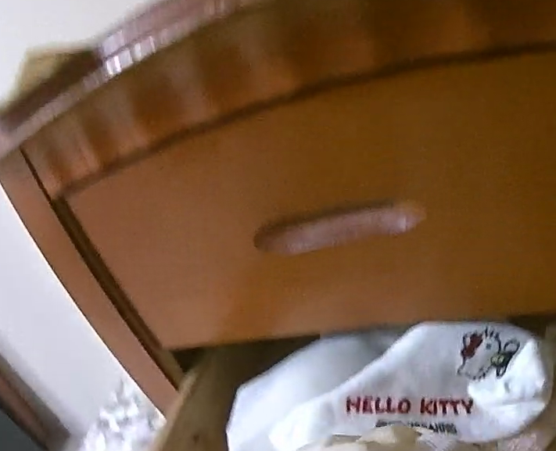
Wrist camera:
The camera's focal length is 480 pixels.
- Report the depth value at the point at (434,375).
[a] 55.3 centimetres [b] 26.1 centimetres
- [b]
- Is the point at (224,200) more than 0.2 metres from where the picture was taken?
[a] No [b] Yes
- [b]
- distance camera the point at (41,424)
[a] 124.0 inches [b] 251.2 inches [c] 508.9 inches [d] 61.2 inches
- [d]
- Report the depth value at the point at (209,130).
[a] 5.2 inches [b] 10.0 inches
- [b]
